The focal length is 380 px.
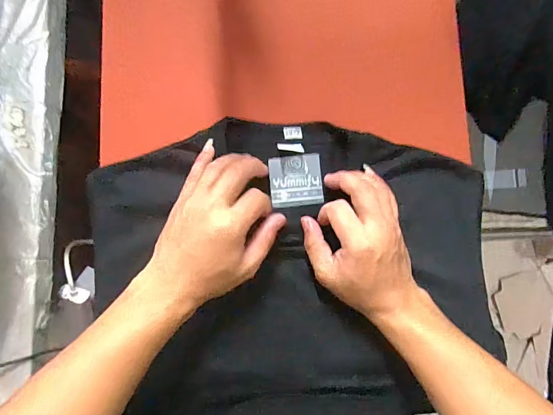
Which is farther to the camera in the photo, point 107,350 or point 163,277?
point 163,277

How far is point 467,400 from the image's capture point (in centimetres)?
30.4

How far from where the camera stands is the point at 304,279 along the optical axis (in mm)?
400

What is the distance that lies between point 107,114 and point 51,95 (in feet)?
0.695

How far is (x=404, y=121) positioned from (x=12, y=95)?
52.2cm

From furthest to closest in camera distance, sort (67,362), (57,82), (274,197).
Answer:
(57,82) > (274,197) > (67,362)

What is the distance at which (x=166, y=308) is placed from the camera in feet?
1.058

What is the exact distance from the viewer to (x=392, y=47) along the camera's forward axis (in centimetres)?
43.6

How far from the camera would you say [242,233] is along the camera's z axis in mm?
337

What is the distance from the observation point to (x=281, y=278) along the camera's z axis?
0.403 m

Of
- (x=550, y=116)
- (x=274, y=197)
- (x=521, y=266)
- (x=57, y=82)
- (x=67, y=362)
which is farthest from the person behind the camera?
(x=521, y=266)

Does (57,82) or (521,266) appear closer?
(57,82)

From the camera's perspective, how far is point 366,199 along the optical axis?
13.82 inches

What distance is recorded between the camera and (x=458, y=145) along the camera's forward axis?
0.424 m

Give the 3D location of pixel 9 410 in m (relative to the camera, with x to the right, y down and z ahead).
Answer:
(-0.182, 0.139, 0.272)

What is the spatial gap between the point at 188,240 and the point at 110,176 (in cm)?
12.4

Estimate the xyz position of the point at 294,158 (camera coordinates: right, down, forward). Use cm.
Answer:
(2.0, -5.2, 40.4)

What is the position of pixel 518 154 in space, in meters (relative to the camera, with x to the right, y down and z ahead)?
(0.332, -0.072, 0.512)

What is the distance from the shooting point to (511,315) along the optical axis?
3.985 ft

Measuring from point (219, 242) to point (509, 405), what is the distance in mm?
262

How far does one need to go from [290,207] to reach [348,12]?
23.9 cm

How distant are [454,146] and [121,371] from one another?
1.292 feet

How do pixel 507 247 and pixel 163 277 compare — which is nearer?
pixel 163 277
